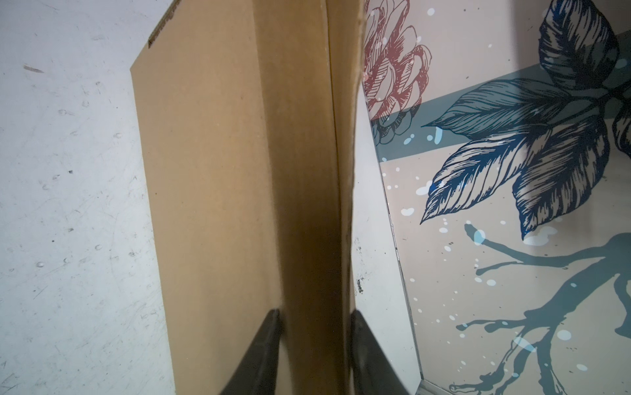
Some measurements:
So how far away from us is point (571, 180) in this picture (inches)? The camera is 12.6 in from point (571, 180).
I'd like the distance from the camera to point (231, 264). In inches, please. Approximately 4.6 in.
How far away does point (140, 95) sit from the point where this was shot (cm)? The camera is 18.0 cm from point (140, 95).
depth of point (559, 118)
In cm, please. Point (559, 118) sits about 30.9 cm away.
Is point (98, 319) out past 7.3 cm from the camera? yes
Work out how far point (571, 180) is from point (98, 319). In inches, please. Straight line: 22.3 in.
